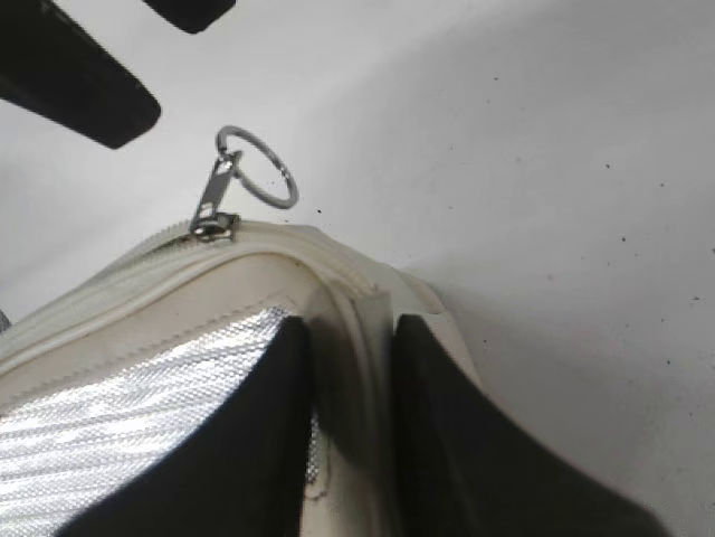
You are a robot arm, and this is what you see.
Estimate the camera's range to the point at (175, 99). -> The depth is 299 millimeters.
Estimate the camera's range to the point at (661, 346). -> The depth is 204 millimeters.
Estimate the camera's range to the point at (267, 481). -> The depth is 65 millimeters.
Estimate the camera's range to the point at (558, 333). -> The depth is 218 millimeters.
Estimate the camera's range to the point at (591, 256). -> The depth is 215 millimeters.
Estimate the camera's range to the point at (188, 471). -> The depth is 67 millimeters.
